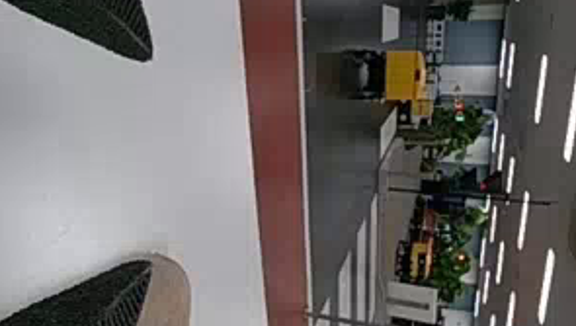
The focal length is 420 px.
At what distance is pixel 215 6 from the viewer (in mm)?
439

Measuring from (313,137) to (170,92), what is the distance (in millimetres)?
3237

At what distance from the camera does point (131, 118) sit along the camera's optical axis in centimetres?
34.7

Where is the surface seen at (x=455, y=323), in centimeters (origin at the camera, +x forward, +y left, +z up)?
(1333.5, -545.3, -519.5)

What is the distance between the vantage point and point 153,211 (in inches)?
15.06

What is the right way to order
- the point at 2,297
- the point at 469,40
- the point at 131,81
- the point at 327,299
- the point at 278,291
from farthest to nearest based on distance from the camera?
the point at 469,40, the point at 327,299, the point at 278,291, the point at 131,81, the point at 2,297

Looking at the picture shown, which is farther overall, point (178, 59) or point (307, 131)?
point (307, 131)

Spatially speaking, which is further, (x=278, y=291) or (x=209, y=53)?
(x=278, y=291)

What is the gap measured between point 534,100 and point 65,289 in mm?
9558

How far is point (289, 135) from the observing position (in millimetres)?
3157

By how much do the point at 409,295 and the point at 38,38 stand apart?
8096 mm

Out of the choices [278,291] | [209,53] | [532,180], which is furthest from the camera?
[532,180]

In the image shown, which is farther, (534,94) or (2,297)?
(534,94)

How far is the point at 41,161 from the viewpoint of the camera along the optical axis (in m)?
0.28

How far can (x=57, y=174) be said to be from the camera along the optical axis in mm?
290

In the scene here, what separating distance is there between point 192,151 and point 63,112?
149 millimetres

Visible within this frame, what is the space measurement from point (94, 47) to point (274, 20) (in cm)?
256.8

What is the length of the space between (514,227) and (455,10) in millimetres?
7526

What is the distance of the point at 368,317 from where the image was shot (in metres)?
6.45

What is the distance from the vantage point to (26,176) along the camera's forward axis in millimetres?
271

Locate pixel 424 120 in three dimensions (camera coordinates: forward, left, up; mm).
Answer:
(8744, -2894, 907)

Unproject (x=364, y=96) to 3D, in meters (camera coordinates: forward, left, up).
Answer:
(4.899, -0.898, 0.777)

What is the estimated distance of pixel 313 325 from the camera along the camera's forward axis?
385.3 centimetres
